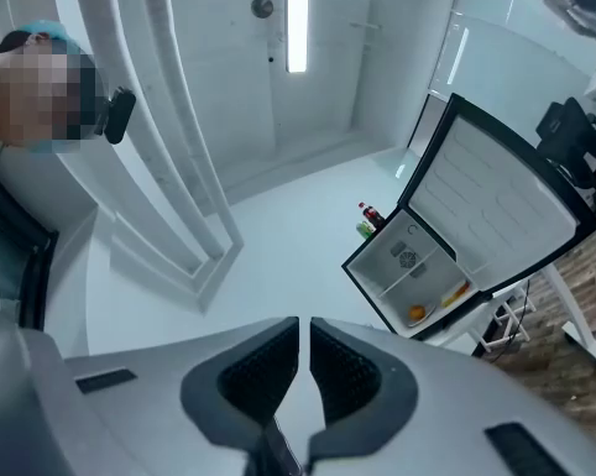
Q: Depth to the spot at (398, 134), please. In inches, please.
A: approximately 89.8 inches
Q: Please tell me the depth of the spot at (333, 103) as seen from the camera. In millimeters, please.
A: approximately 2333 millimeters
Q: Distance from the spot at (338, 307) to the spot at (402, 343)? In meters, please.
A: approximately 1.340 meters
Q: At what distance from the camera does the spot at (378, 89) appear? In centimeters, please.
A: approximately 209.4 centimeters
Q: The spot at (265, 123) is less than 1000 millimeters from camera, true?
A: no
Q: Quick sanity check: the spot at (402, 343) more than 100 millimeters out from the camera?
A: no
